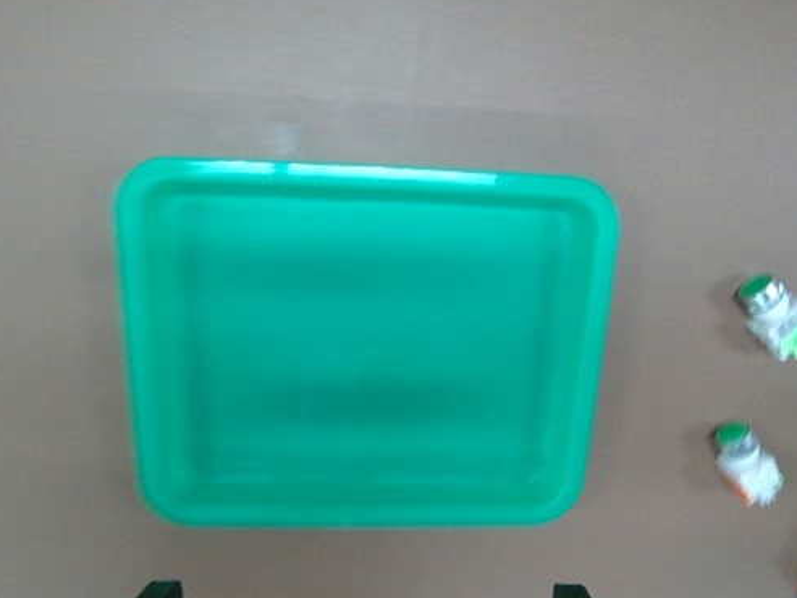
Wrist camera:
Could a parallel gripper set to 100 mm close around the green tray? Answer yes or no.
no

